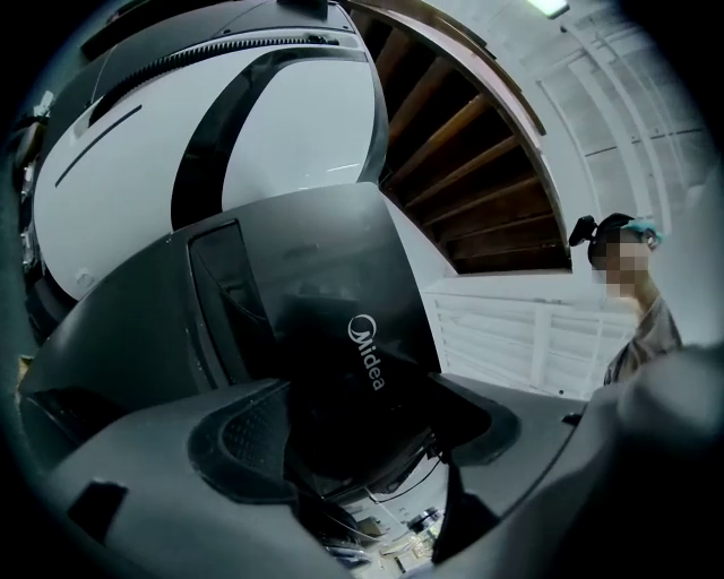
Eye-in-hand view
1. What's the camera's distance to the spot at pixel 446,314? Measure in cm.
Close to 249.4 centimeters.
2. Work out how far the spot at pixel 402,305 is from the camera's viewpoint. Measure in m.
Depth: 0.099 meters.
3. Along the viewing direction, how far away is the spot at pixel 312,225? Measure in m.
I'd estimate 0.090 meters.
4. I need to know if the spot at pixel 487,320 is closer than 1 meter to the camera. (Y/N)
N
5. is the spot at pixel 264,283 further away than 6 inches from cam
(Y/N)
N
